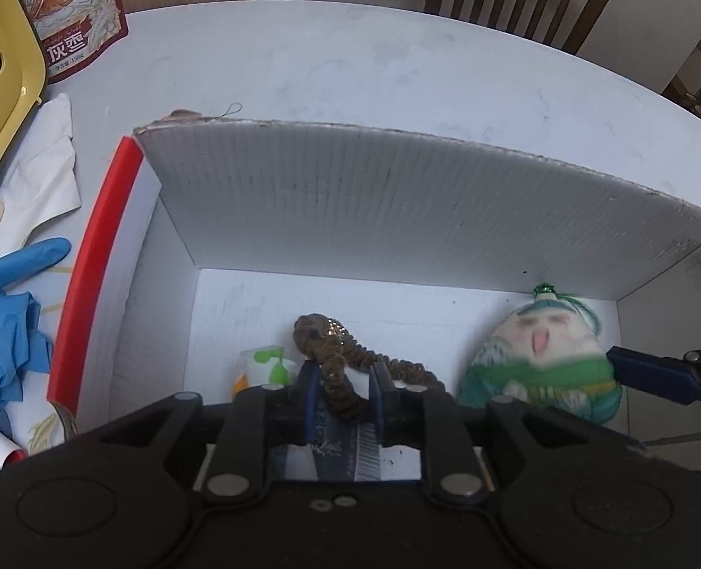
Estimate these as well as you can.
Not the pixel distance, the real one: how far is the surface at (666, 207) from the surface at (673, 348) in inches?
About 3.5 inches.
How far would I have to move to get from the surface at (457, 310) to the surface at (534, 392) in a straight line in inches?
About 2.7 inches.
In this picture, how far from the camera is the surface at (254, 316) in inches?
About 8.0 inches.
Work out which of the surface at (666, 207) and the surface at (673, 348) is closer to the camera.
The surface at (666, 207).
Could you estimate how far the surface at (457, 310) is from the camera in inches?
About 8.5 inches.
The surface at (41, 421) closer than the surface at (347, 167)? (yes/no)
No.
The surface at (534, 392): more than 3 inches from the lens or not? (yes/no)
Yes.
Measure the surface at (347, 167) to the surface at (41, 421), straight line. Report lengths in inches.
About 8.5 inches.
